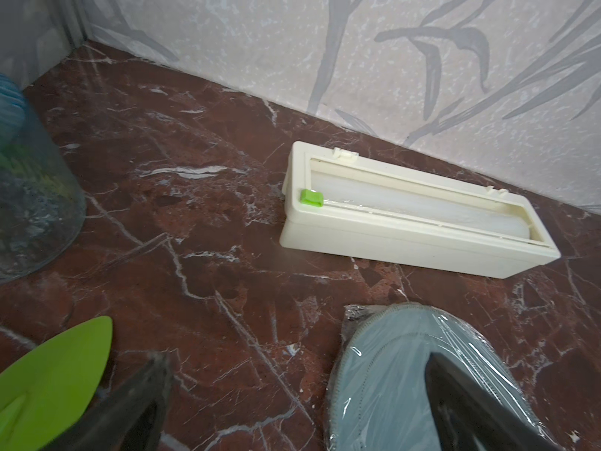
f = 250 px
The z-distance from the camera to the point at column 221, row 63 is 42.9 cm.
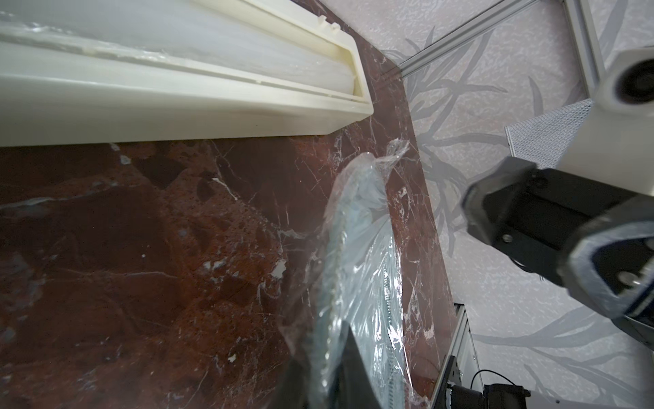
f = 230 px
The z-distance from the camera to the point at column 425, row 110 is 73.5 cm.
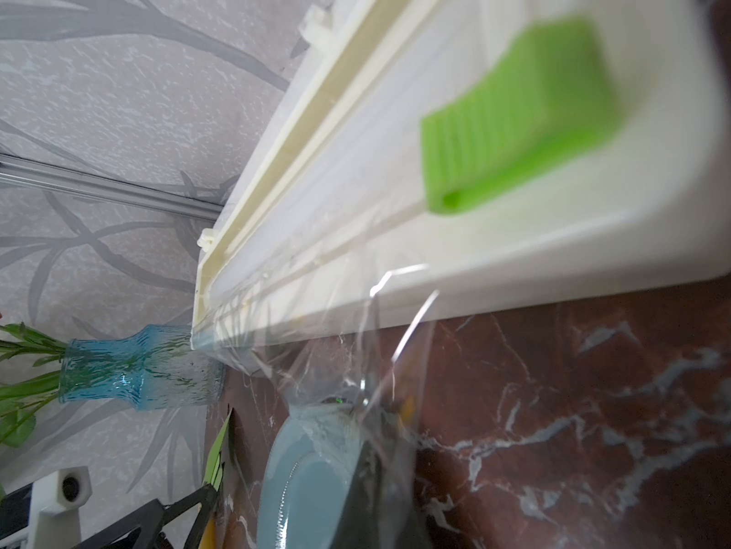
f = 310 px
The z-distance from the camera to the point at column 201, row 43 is 37.5 cm.
